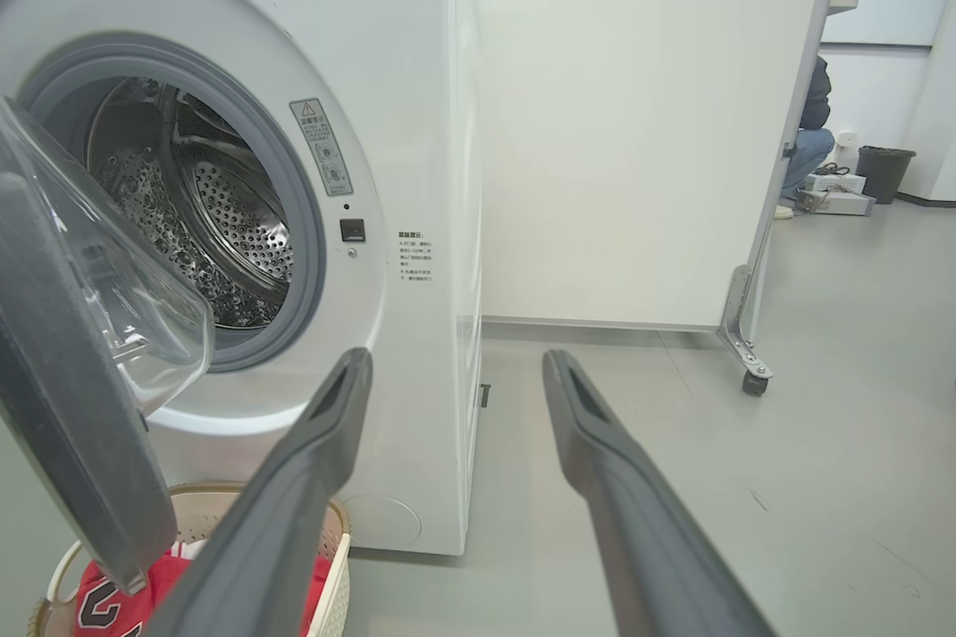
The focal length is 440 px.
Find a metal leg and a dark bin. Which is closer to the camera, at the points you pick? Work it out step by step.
Metal leg: at (756, 378), depth ~ 85.0 cm
Dark bin: at (883, 162), depth ~ 216.2 cm
Comparison: 85.0 < 216.2
Closer: metal leg
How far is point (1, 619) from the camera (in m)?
0.499
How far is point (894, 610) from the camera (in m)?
0.472
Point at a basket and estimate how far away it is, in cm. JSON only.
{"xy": [204, 501], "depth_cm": 51.7}
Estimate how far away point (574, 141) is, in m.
0.834
